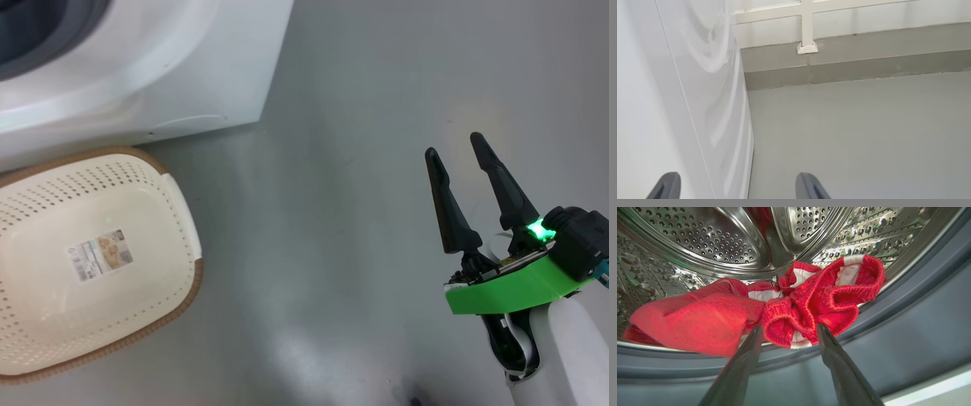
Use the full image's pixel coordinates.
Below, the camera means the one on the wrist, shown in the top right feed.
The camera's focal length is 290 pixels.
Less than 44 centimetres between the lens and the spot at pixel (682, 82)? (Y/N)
Y

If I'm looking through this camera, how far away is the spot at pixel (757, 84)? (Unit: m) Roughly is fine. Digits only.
0.93

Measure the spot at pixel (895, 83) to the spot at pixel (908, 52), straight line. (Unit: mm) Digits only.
100

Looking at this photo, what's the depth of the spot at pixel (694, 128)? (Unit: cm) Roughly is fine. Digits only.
28

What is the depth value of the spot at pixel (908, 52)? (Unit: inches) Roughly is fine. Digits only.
37

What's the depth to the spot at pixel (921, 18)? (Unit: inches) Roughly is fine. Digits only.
42

